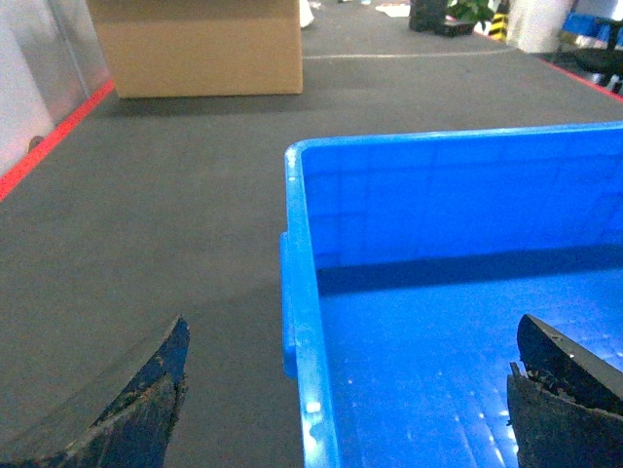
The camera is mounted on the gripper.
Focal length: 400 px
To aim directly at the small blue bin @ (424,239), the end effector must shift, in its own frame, down.
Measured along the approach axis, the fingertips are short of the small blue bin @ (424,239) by 32cm.
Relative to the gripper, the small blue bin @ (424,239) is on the right.
